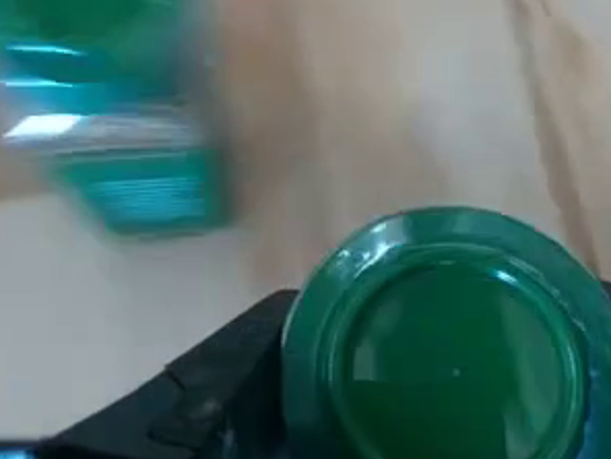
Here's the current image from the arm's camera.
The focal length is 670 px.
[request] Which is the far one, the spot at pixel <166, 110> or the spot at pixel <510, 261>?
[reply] The spot at pixel <166, 110>
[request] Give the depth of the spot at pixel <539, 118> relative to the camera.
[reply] Roughly 0.242 m
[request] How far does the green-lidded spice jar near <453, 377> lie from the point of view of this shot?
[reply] Roughly 0.084 m
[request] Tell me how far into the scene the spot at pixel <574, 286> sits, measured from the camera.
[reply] Roughly 0.085 m
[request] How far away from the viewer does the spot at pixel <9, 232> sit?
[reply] Roughly 0.224 m
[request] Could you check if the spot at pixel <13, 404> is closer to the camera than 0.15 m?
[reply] No
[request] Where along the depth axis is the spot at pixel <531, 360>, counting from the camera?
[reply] Roughly 0.083 m
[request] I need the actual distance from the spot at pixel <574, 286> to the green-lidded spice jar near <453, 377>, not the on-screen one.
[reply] Roughly 0.020 m
